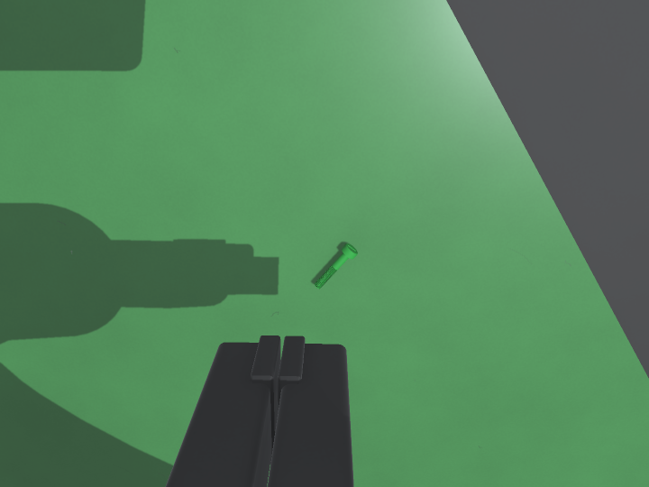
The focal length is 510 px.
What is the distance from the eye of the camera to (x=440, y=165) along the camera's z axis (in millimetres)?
171

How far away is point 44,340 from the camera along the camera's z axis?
0.207 metres

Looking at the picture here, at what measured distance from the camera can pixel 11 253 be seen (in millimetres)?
189

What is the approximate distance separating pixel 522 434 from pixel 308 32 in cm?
18.4

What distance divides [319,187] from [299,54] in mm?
43

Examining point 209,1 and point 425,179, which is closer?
point 209,1

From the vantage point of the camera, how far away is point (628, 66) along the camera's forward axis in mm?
156

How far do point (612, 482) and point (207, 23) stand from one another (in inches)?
9.97

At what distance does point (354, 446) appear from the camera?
0.228 metres

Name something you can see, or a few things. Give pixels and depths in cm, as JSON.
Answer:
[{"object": "bolt", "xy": [335, 266], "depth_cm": 18.3}]

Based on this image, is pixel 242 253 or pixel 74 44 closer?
pixel 74 44

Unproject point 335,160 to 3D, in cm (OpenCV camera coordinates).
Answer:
(0.4, -2.8, 17.1)

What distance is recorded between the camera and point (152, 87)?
162mm

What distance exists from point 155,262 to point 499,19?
0.141 metres

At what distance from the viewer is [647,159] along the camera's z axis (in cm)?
16.8

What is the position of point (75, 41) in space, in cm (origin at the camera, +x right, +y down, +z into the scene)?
(-7.6, -6.1, 15.6)

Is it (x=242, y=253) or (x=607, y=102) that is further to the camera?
(x=242, y=253)

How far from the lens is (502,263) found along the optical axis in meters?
0.186
